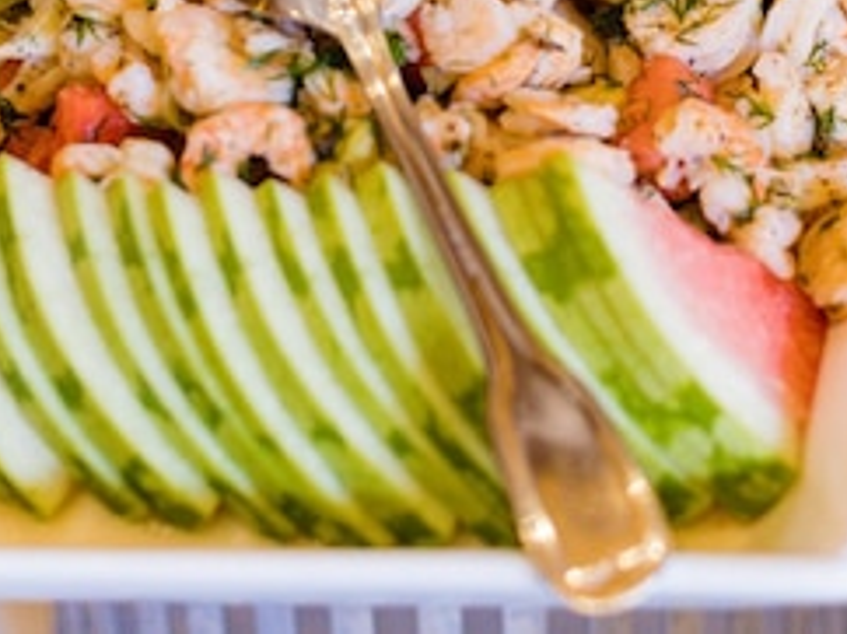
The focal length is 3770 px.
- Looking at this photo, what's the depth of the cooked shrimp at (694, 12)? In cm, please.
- 89.3 centimetres.
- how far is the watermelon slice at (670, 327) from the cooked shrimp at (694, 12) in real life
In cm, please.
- 8.8 centimetres.
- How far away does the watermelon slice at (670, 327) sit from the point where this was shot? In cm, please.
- 83.8 centimetres.
